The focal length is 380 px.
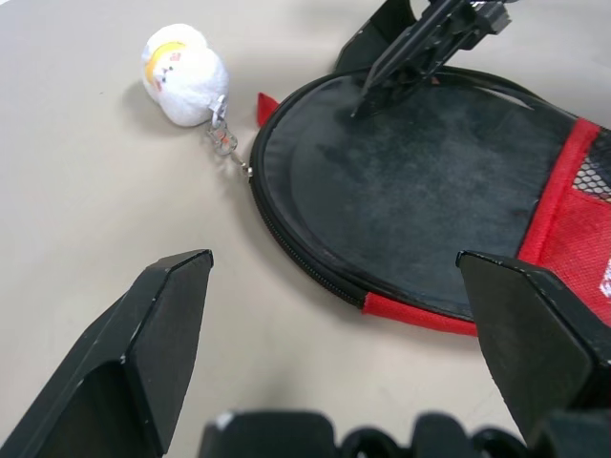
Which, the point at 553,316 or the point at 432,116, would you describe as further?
the point at 432,116

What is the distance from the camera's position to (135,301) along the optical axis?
0.068 m

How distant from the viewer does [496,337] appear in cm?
8.3

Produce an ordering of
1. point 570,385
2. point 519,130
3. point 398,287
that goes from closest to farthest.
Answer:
point 570,385 → point 398,287 → point 519,130

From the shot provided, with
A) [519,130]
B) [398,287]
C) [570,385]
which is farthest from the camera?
[519,130]

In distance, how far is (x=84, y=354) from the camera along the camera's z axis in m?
0.060

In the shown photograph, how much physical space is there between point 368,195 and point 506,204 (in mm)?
73

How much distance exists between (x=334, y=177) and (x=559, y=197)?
0.399 feet

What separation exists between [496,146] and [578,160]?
45mm

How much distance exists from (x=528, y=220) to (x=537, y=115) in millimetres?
83

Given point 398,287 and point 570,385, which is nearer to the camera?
point 570,385

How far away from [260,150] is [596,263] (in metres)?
0.180

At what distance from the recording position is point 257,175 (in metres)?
0.206

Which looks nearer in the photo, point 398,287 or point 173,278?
point 173,278

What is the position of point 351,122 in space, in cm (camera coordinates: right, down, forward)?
(2.7, -6.4, 22.2)

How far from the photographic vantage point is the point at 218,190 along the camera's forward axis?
225 mm

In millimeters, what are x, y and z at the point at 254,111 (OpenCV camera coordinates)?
(-35, -82, 258)

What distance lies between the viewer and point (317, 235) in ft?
0.602

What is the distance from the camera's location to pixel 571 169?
0.691 ft

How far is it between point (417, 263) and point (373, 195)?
45 mm

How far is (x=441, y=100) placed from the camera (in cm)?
24.2

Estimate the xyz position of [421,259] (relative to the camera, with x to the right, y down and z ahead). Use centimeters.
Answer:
(5.5, 1.4, 18.0)

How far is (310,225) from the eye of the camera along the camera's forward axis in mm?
187
